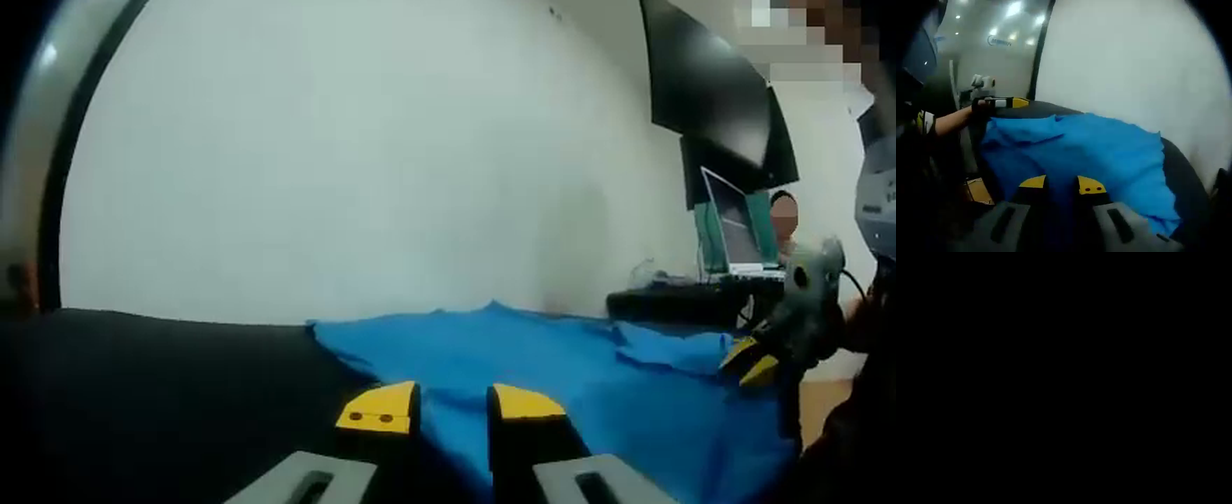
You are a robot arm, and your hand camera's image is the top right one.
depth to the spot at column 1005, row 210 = 4.8 cm.
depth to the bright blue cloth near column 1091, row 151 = 20.9 cm.
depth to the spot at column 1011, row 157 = 15.4 cm.
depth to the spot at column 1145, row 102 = 53.6 cm.
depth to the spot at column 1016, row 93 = 103.7 cm.
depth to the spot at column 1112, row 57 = 59.1 cm.
